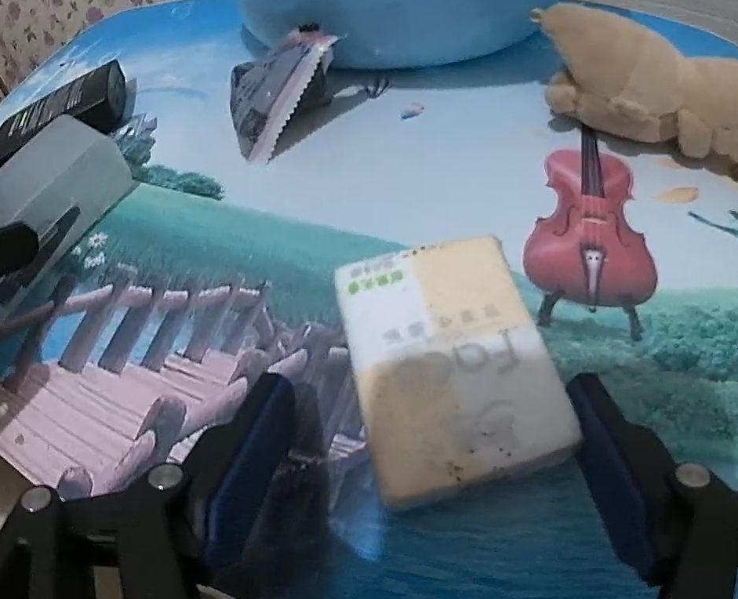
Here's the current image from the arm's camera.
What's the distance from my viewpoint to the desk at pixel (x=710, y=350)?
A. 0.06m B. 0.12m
B.
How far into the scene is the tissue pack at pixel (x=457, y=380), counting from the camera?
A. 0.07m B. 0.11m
B.
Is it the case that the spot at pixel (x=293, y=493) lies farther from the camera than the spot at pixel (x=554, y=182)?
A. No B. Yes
A.
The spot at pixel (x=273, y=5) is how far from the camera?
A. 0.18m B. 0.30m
A.
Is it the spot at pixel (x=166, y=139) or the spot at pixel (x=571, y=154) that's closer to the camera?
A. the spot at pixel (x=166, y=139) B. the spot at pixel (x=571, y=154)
B.
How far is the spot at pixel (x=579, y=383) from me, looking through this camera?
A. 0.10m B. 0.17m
A.
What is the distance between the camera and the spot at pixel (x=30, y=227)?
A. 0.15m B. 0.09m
A.
